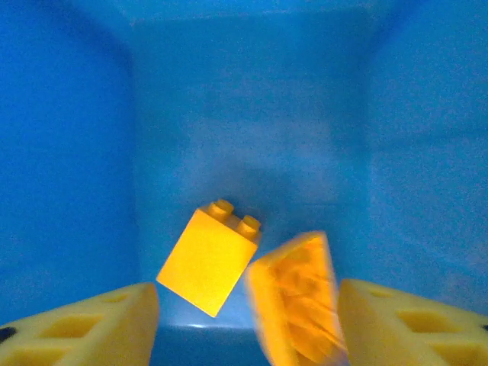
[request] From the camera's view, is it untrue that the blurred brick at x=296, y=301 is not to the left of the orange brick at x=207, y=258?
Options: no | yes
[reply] no
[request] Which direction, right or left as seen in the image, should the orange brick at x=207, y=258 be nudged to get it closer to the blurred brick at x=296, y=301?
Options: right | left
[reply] right
